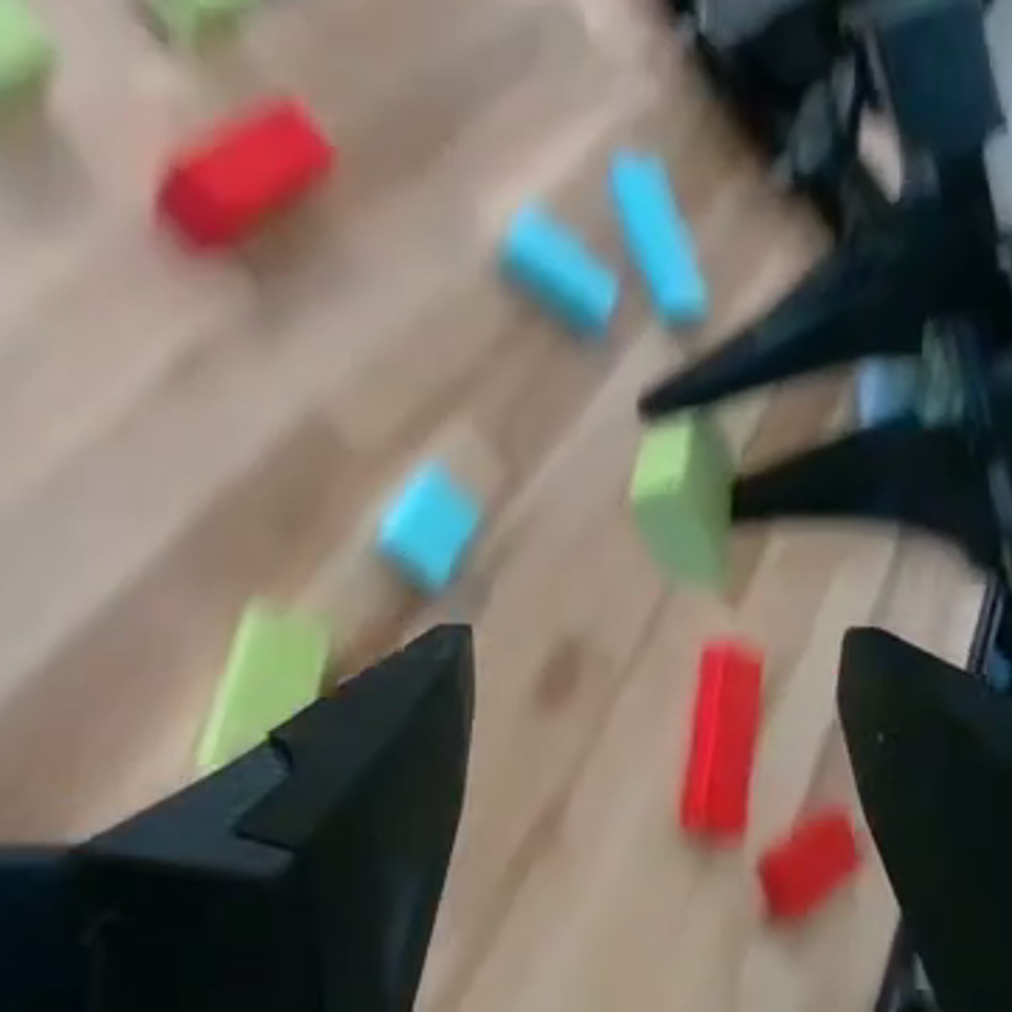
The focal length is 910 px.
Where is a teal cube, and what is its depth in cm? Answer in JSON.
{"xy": [431, 518], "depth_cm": 35.0}
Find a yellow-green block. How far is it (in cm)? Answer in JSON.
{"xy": [681, 482], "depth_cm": 23.1}
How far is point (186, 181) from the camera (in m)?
0.31
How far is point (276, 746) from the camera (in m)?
0.07
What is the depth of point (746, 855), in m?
0.42
